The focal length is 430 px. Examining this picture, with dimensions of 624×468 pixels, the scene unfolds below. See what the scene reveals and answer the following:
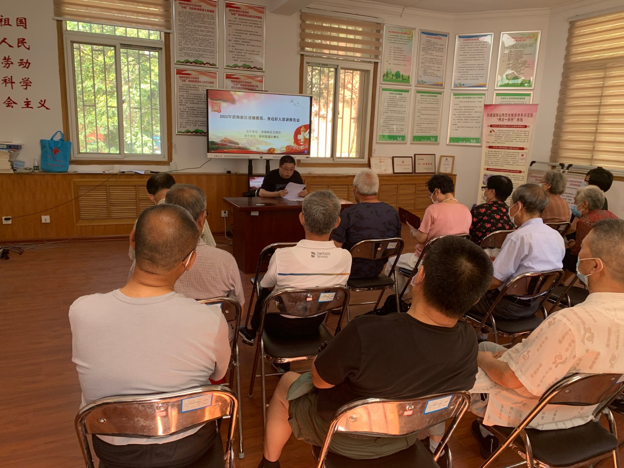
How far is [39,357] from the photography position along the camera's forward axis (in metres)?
2.68

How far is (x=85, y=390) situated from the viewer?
117 cm

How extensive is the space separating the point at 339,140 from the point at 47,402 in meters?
5.68

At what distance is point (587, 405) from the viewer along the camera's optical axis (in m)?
1.36

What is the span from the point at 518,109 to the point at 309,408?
21.6 ft

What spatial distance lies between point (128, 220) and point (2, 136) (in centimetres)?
169

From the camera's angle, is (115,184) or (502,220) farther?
(115,184)

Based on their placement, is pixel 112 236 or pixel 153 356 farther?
pixel 112 236

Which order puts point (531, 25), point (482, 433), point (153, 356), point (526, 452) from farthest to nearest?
point (531, 25) > point (482, 433) > point (526, 452) > point (153, 356)

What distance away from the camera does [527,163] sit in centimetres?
668

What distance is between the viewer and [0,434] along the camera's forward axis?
6.46 feet

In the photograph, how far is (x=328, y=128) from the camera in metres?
6.91

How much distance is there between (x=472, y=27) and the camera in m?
7.08

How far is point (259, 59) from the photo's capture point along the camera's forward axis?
600cm

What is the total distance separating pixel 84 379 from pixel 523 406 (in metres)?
1.44

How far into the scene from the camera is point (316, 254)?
82.4 inches

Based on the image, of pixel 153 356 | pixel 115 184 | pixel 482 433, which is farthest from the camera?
pixel 115 184

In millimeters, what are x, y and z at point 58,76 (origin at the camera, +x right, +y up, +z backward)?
(-3070, 1912, -5156)

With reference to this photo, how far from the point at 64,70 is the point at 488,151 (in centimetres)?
624

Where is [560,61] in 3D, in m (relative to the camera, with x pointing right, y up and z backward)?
(3.82, 2.66, -6.54)

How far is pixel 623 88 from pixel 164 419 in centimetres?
697

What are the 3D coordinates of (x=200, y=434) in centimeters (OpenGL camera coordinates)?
(-34, -61, -129)

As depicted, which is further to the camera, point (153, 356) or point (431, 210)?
point (431, 210)
